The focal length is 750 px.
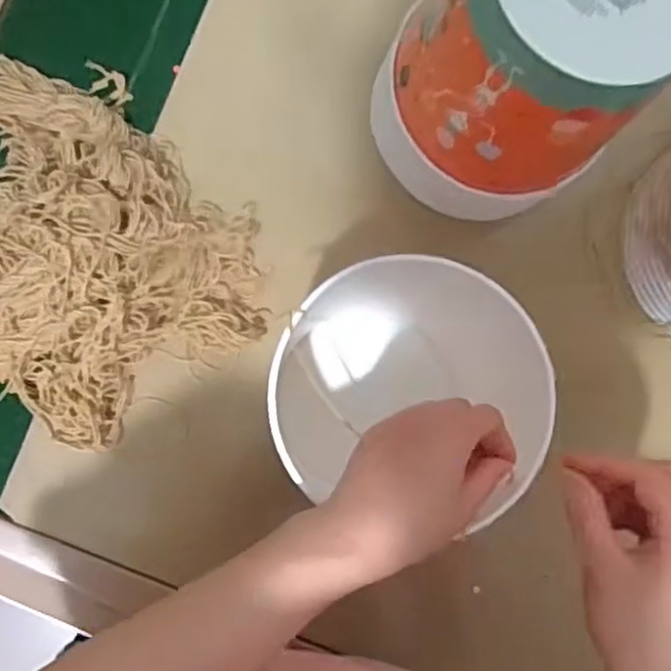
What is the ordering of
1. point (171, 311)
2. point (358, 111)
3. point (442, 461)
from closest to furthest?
point (442, 461) < point (171, 311) < point (358, 111)

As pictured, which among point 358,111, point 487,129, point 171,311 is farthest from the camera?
point 358,111

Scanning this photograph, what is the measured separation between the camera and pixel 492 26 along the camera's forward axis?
416mm

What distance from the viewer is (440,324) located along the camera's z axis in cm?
56.9

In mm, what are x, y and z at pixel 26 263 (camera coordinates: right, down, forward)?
(-212, -49, 492)

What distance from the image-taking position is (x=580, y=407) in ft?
2.013

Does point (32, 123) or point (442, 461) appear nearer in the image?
point (442, 461)

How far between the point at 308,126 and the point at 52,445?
0.310 m

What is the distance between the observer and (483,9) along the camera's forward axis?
1.370ft

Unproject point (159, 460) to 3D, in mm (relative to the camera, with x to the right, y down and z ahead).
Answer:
(-133, 94, 543)

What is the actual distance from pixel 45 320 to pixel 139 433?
10.6 centimetres

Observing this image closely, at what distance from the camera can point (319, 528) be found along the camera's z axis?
1.211 ft

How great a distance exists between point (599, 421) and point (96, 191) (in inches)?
16.40

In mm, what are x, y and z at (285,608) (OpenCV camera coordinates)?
(-25, 131, 350)

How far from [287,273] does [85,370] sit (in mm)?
170

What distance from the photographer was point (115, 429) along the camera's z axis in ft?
1.730

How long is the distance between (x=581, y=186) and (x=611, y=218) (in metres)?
0.033

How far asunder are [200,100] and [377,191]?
153 mm

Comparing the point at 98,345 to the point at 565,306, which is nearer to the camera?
the point at 98,345

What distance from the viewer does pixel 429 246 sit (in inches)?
23.97

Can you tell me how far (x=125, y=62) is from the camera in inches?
23.33

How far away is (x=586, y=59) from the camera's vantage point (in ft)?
1.374

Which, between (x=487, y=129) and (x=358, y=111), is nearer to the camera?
(x=487, y=129)
